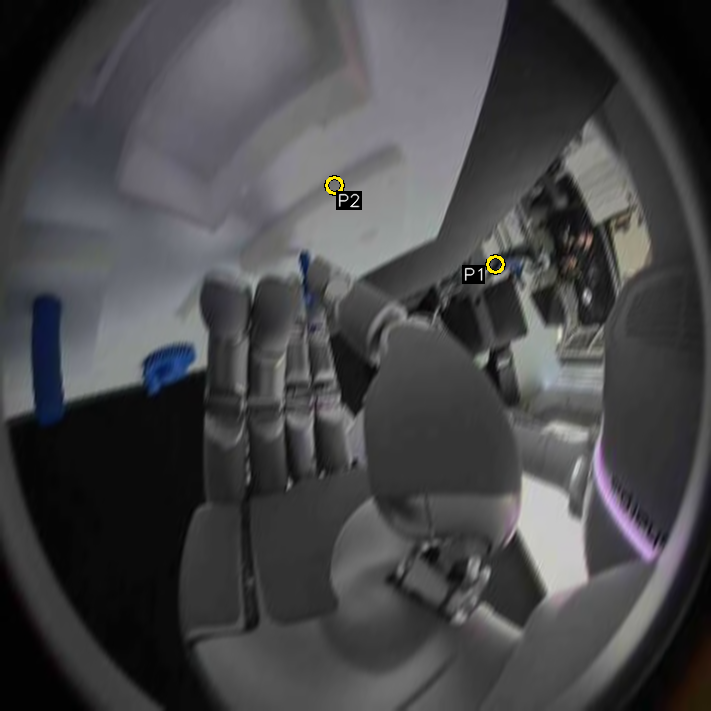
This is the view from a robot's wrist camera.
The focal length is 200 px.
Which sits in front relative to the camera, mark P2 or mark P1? mark P2
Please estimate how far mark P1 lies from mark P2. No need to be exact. about 122 centimeters
